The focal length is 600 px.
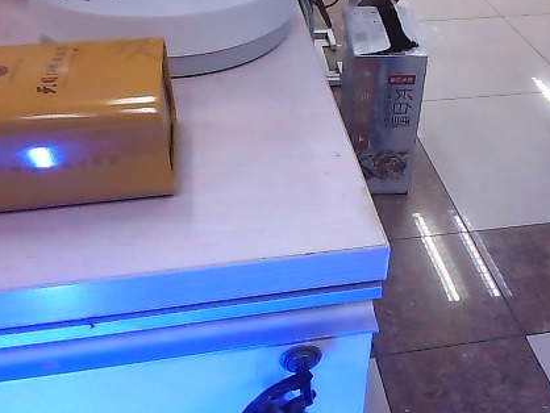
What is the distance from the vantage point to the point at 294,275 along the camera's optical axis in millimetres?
304

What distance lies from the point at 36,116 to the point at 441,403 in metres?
0.960

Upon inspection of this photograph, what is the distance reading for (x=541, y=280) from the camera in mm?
1271

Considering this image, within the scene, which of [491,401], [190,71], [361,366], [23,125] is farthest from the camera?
[491,401]

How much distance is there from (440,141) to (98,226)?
1483 millimetres

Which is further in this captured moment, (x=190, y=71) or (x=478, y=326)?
(x=478, y=326)

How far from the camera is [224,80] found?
1.417ft

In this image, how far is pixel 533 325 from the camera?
118.3cm

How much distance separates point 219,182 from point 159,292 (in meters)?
0.074

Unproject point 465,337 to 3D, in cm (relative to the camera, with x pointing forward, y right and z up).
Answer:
(116.8, 37.7, -26.0)

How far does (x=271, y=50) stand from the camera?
469mm

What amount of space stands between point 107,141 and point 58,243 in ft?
0.183

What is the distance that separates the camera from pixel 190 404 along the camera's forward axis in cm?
35.7

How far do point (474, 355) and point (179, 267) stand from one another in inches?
38.61

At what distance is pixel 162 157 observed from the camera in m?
0.312

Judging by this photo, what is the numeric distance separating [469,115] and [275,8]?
1.463 metres

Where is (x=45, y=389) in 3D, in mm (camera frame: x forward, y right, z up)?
(329, -117, -94)

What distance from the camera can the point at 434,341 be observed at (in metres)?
1.163

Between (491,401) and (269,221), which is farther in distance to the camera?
(491,401)

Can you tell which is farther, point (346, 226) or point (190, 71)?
point (190, 71)

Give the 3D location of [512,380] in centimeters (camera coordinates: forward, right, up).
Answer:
(109.4, 44.2, -32.5)

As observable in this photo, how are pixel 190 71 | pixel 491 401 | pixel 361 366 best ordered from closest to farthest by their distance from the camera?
pixel 361 366, pixel 190 71, pixel 491 401

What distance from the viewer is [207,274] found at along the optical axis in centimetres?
29.6
